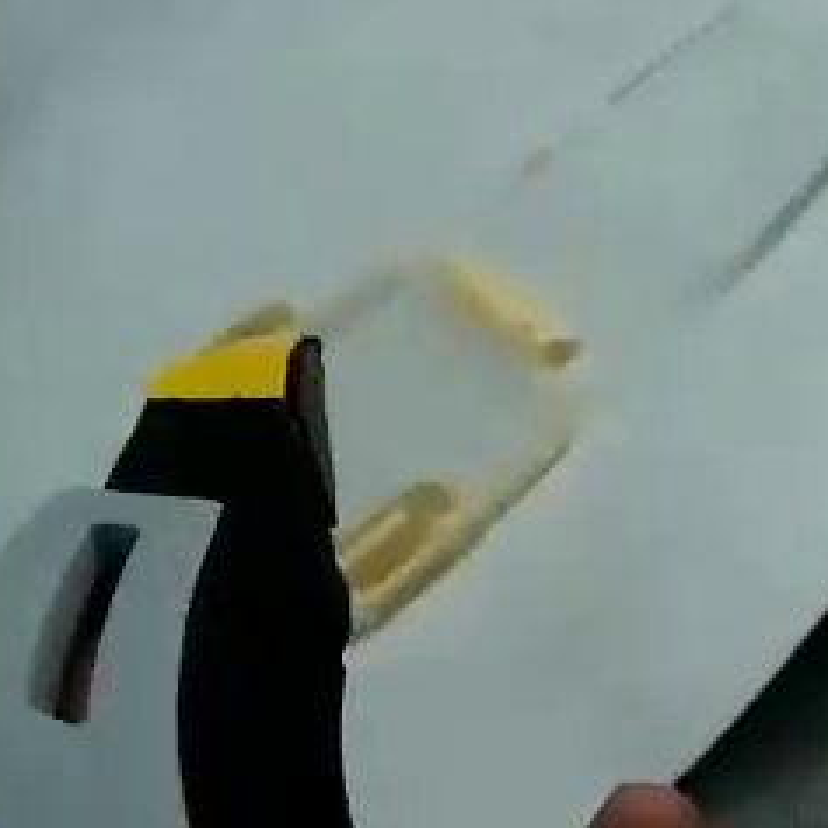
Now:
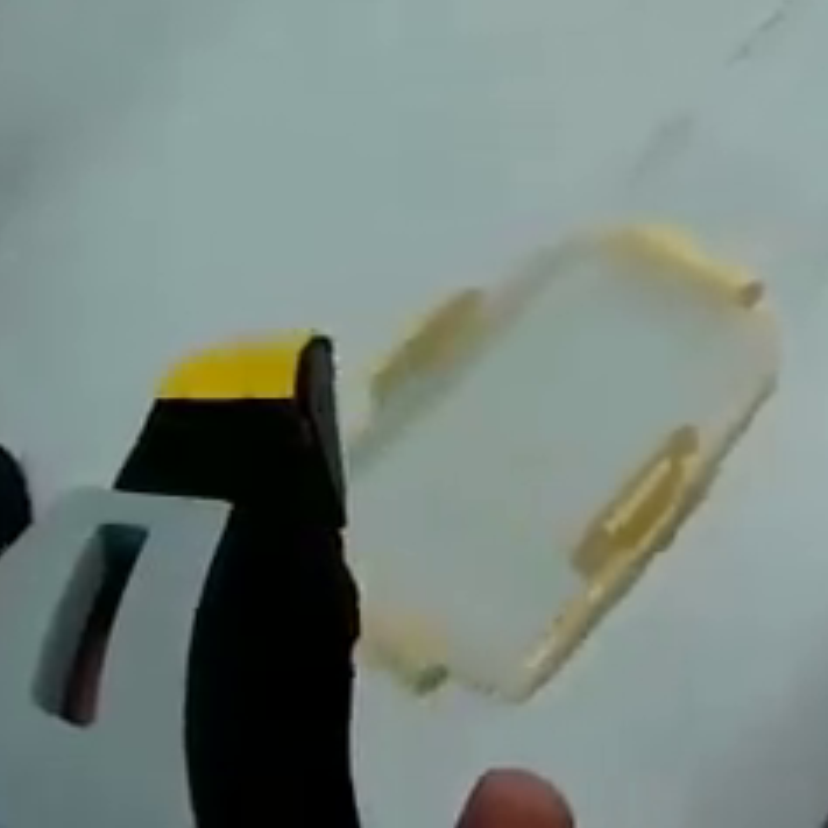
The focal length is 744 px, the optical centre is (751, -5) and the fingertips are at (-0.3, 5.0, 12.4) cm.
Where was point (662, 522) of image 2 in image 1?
[411, 570]
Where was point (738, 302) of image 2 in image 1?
[545, 359]
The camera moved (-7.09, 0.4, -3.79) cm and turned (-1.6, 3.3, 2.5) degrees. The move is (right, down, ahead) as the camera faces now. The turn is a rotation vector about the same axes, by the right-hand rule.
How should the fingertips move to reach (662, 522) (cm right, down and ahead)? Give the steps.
Same point in image 1: (411, 570)
Lens distortion: too large to triangulate
Depth ≈ 18.8 cm
Right of the camera ≈ -2.8 cm
Down from the camera ≈ 16.4 cm
From the fingertips = (right, down, depth) - fingertips = (-2.8, 16.4, 18.8) - (-0.3, 5.0, 12.4) = (-2.5, 11.4, 6.4) cm
Would the fingertips close on that exact spot? no
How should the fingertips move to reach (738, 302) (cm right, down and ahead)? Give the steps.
Same point in image 1: (545, 359)
Lens distortion: too large to triangulate
Depth ≈ 26.1 cm
Right of the camera ≈ -0.5 cm
Down from the camera ≈ 11.4 cm
From the fingertips = (right, down, depth) - fingertips = (-0.5, 11.4, 26.1) - (-0.3, 5.0, 12.4) = (-0.2, 6.4, 13.7) cm
Would the fingertips close on that exact spot? no
